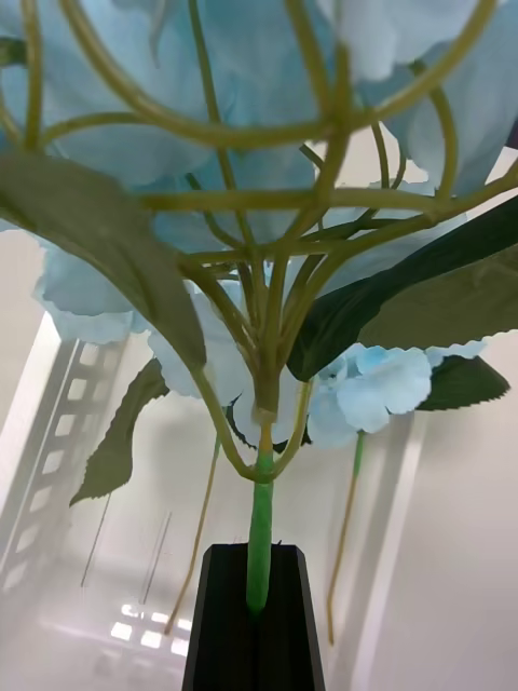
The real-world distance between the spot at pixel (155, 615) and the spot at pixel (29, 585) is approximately 10cm.
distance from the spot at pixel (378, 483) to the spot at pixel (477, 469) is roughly 9cm
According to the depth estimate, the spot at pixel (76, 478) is 33cm from the camera.
